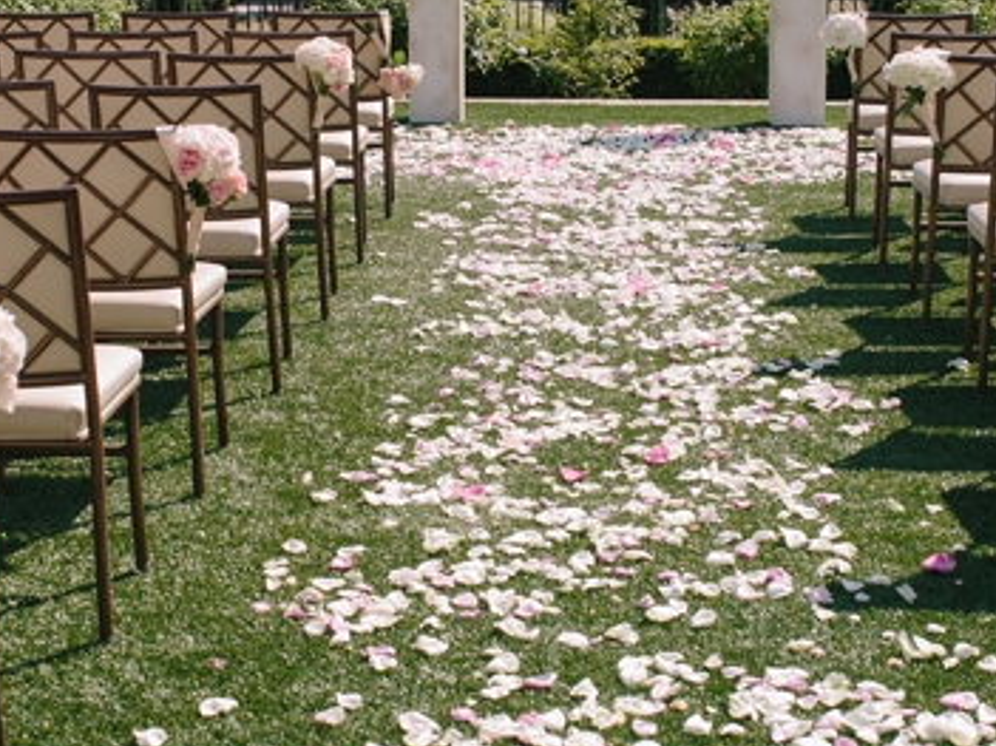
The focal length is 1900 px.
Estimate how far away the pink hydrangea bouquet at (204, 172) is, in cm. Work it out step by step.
Edges: (196, 124), (217, 207)
Actual size ≈ 25.8 cm
Size in pixels = √((217 - 196)² + (207 - 124)²) = 86 px
Distance from the camera = focal length × actual size / size in pixels = 1900 × 25.8 / 86 = 570.0 cm
